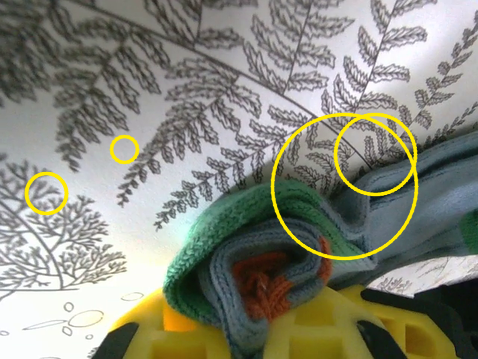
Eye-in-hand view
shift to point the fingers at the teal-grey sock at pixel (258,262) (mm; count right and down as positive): (+2, -22)
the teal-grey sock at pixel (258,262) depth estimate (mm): 72
